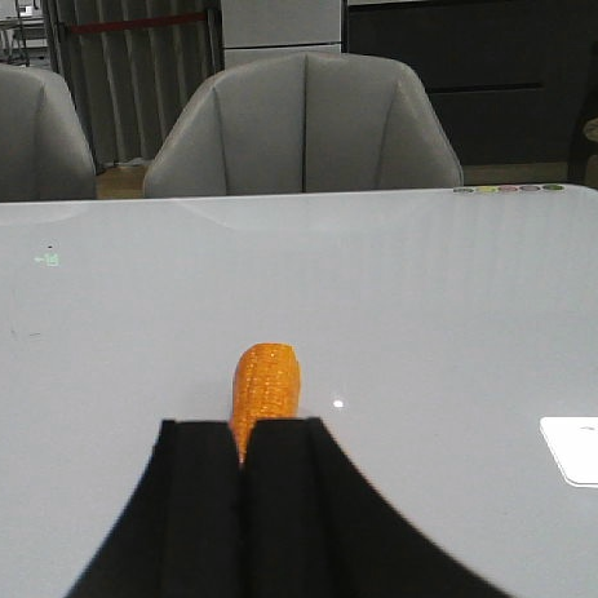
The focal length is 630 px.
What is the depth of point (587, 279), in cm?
59.1
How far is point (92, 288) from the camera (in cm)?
63.3
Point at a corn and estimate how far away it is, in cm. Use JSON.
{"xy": [265, 385], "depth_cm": 38.6}
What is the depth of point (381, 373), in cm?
46.7
